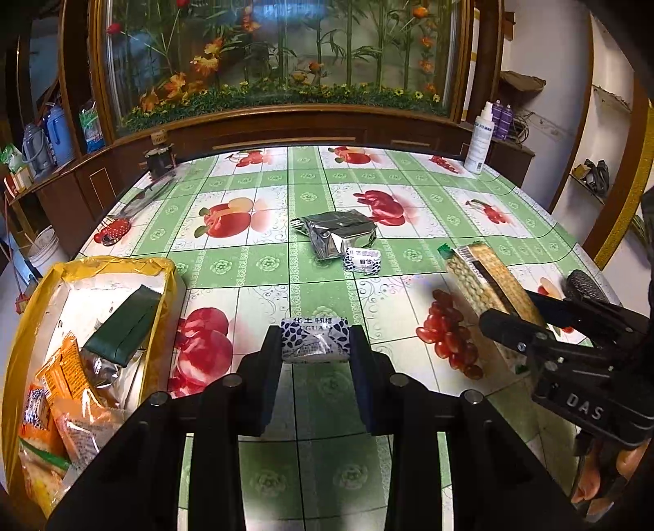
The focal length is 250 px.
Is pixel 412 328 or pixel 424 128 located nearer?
pixel 412 328

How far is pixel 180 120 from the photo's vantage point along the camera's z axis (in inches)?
34.94

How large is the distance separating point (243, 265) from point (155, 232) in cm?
15.1

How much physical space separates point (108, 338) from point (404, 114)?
4.272ft

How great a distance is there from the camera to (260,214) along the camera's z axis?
1.011 ft

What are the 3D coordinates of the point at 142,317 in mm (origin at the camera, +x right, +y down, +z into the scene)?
(-141, 41, 170)

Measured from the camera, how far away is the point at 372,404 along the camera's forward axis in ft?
0.230

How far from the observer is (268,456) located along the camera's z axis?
127mm

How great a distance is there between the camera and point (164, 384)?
14.6cm

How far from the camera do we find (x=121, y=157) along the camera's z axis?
89.6cm

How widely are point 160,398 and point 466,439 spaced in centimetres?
9.4

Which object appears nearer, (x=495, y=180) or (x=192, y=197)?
(x=192, y=197)

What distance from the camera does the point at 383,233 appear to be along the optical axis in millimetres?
285

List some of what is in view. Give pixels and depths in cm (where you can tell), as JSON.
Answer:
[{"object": "white spray bottle", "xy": [480, 139], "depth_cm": 40.1}, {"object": "silver foil pack", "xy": [339, 233], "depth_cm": 23.6}, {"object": "small blue-and-white wrapped candy", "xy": [316, 340], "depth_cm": 11.2}, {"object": "yellow bag", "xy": [25, 327]}, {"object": "table", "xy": [262, 262], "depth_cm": 24.9}]

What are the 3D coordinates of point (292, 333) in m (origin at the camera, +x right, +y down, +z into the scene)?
(-0.010, 0.030, 0.114)

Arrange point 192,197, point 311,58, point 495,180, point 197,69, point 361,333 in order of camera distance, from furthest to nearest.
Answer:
1. point 311,58
2. point 197,69
3. point 495,180
4. point 192,197
5. point 361,333

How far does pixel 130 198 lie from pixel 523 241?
663mm

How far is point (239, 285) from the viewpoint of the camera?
0.743ft
